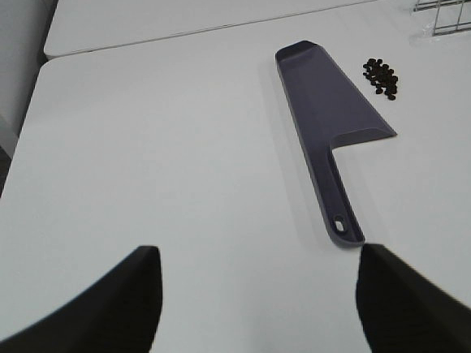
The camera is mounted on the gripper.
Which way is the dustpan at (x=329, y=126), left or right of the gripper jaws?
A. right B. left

A. right

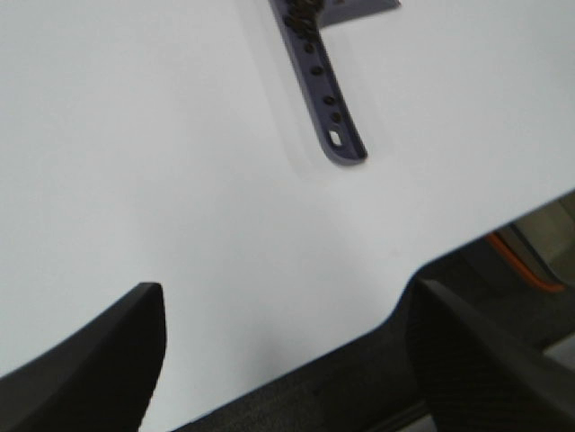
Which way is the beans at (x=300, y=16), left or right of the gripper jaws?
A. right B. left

A. right

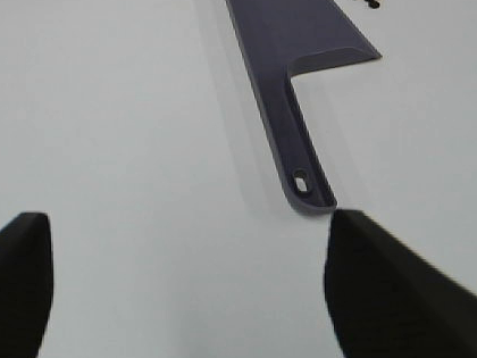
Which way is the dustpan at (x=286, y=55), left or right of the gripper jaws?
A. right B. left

A. right

